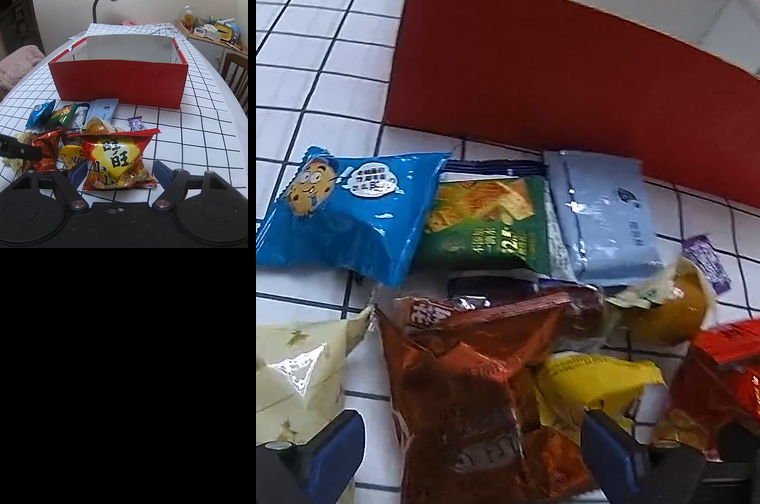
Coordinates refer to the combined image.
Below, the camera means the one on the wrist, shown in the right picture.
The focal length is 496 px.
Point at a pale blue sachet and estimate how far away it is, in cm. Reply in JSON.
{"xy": [602, 225], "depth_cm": 25.1}
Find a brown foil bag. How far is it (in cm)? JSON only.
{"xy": [474, 397], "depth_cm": 16.5}
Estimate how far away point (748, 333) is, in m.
0.186
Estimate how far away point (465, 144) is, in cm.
27.3
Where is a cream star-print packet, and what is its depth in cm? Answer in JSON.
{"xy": [275, 384], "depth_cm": 15.7}
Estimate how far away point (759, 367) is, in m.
0.175
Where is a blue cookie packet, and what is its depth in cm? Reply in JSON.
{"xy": [348, 215], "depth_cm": 18.9}
